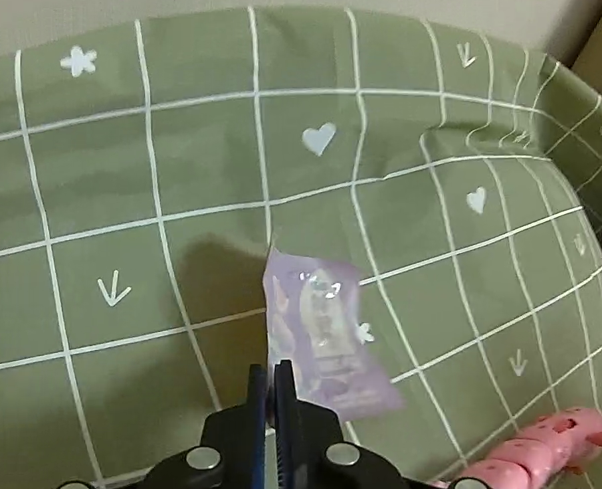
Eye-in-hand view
Can you see whether the spot at pixel [79, 213] or the spot at pixel [481, 201] is farther from the camera?
spot at pixel [481, 201]
For the log: distance between the spot at pixel [481, 201] and the small purple wrapper near [323, 334] (inches)? Round it. Leave out the unit.
5
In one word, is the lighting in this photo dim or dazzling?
Dim
How much distance separates the camera from the spot at pixel [470, 195] (inches)? Round it. Leave out the unit.
9
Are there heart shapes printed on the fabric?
Yes, there are
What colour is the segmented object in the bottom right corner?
Pink
